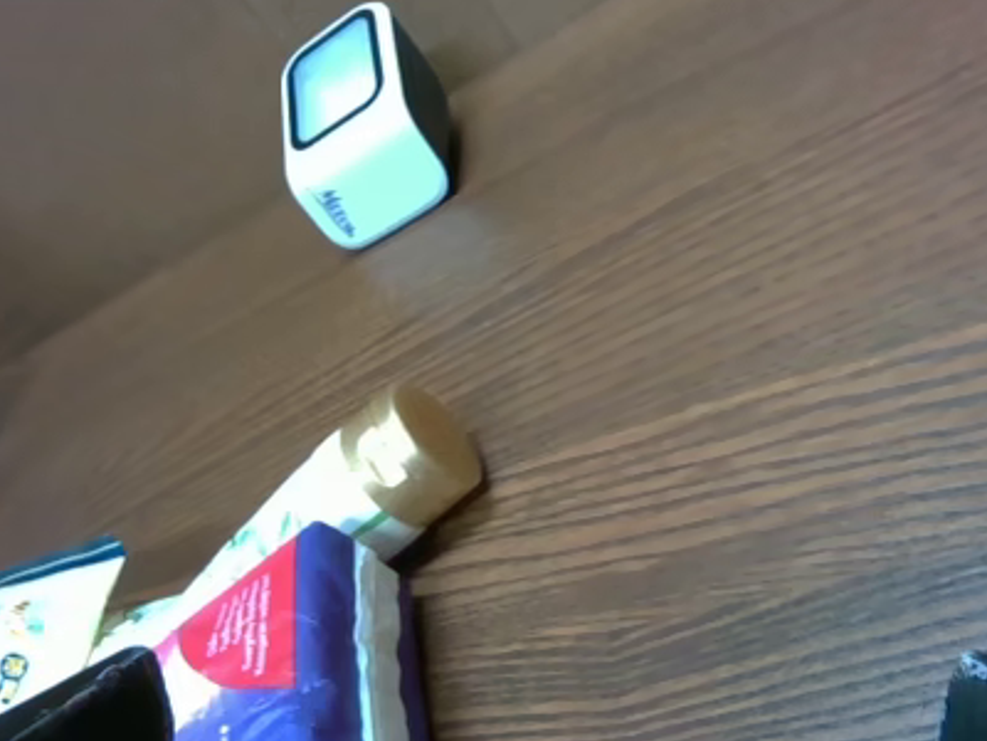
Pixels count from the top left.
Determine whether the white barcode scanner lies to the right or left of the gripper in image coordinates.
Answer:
Left.
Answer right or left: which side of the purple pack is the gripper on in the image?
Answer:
Right.
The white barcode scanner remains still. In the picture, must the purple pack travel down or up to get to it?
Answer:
Up.
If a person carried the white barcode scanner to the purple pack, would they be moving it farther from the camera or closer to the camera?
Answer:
Closer.
